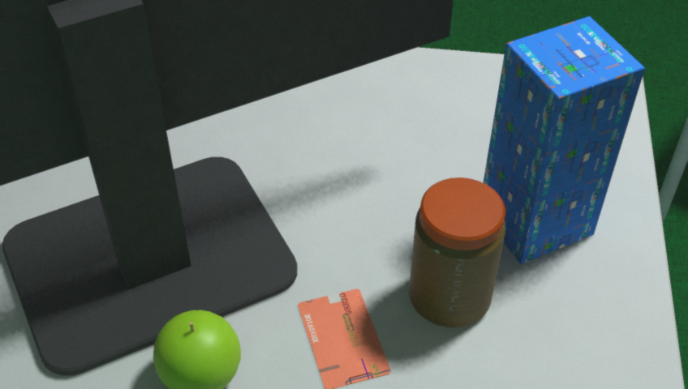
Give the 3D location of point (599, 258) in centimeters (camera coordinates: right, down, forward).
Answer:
(22.1, 5.5, 82.9)

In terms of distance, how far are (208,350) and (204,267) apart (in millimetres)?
122

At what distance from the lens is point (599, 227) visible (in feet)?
2.80

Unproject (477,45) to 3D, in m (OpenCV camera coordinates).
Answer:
(0.331, -0.369, 2.376)

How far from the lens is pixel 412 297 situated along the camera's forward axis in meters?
0.78

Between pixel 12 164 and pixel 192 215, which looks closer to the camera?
pixel 12 164

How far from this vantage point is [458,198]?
721 mm

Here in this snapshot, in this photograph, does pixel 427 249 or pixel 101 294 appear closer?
pixel 427 249

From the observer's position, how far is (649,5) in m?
2.49

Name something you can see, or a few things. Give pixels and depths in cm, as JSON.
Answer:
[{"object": "jar", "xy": [456, 251], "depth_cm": 70.7}, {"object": "card", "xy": [343, 339], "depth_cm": 77.1}]

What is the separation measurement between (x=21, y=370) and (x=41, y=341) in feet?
0.09

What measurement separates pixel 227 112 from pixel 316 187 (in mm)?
136

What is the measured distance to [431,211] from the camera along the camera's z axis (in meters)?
0.71

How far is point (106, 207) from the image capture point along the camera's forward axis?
0.71 m

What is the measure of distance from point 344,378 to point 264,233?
0.15 meters

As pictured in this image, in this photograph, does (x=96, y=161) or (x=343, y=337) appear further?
(x=343, y=337)

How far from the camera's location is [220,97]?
0.73 m

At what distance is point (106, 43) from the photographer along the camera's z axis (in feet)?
2.02
